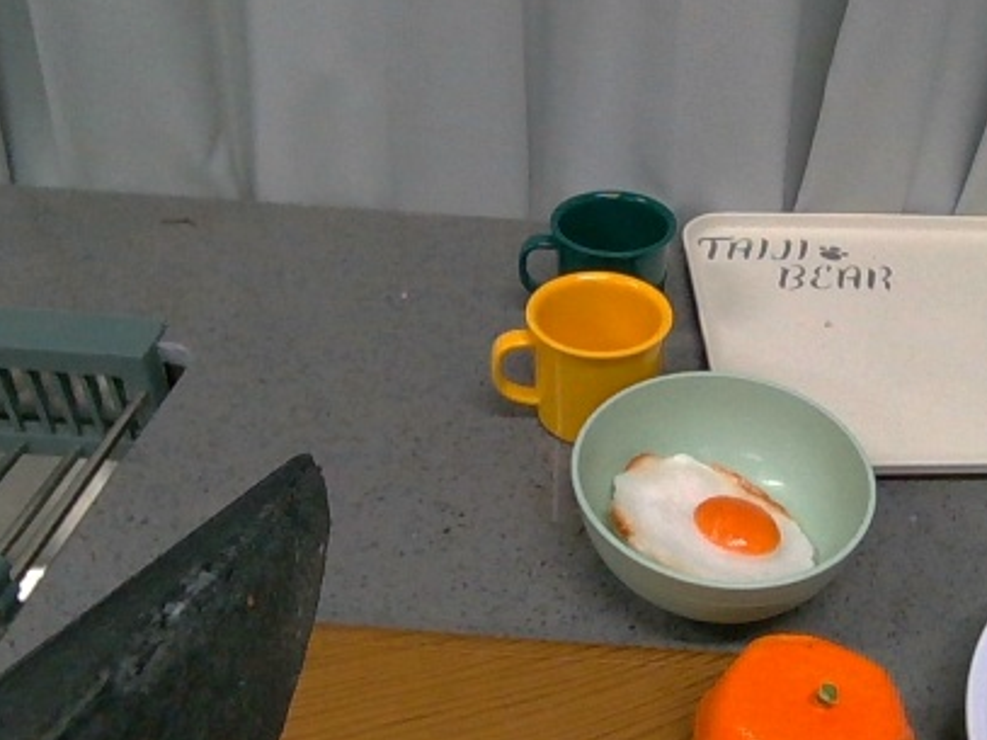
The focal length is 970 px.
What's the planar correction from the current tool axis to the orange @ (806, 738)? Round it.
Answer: Go 0.05 m to the right and 0.21 m down.
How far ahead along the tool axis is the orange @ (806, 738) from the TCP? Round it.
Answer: I'd say 0.12 m.
